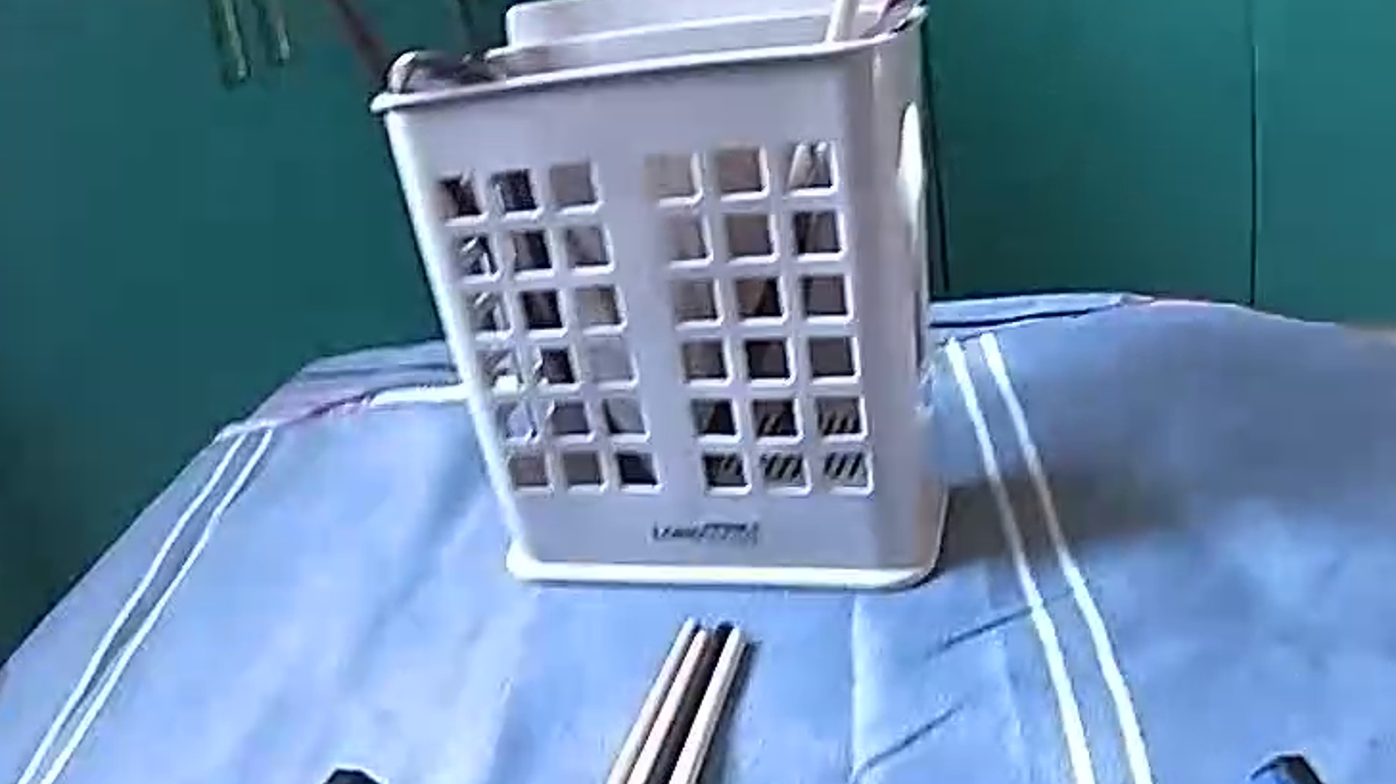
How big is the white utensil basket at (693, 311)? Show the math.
Actual size: about 17.1 cm
Edges: (646, 19), (673, 580)
Size in pixels = sqrt((673 - 646)^2 + (580 - 19)^2) = 562 px
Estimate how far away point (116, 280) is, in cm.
73.5
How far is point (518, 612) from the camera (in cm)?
35.3
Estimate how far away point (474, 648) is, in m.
0.34
